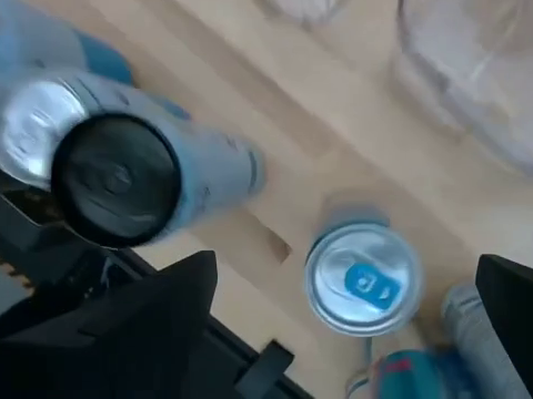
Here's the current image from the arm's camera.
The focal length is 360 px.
I need the approach-axis distance from the fingertips to the blue soda can near (13, 38). Give it in cm. -> 10.0
how far sideways is the blue soda can near (13, 38) from the tool tip
Give it in cm. Positive means right. -> -16.1
